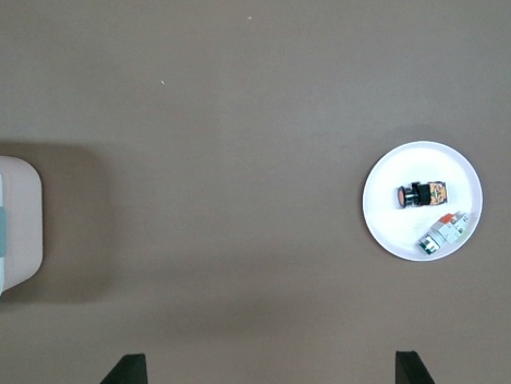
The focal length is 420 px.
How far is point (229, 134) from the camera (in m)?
0.66
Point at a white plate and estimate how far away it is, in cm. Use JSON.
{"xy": [423, 162], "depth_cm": 65.8}
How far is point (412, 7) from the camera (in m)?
0.65
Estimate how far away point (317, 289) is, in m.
0.68
